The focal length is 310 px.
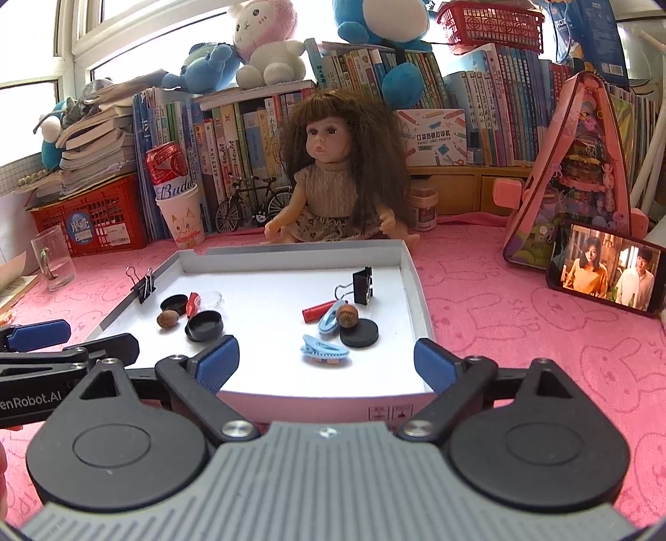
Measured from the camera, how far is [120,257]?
19.77 inches

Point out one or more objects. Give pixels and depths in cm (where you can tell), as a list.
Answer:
- phone [606,273]
- black disc [359,333]: 25.5 cm
- nut [346,314]: 25.6 cm
- white shallow box [412,271]: 29.4 cm
- binder clip [362,285]: 29.4 cm

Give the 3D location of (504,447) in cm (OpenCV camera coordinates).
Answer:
(3.4, 3.5, 4.5)

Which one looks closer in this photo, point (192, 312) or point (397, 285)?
point (192, 312)

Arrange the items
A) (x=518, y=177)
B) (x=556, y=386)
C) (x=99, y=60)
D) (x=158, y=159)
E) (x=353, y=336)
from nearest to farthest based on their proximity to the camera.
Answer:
(x=556, y=386), (x=353, y=336), (x=158, y=159), (x=518, y=177), (x=99, y=60)

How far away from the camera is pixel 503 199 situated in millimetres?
349

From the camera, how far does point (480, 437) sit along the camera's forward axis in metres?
0.05

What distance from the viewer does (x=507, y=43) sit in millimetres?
392

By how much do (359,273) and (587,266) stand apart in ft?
0.85

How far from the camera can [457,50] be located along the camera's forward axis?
0.46 m

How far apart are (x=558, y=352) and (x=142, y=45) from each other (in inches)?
40.58

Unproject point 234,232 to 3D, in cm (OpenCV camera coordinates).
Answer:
(-16.6, -5.7, 52.7)

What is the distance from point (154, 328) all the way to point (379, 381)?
23.5 cm

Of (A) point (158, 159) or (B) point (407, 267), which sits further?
(A) point (158, 159)

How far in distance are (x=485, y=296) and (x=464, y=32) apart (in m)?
0.48

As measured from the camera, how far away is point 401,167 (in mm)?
396

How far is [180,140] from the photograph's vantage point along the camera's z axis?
1.613ft

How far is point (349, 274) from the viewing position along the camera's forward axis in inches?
14.11
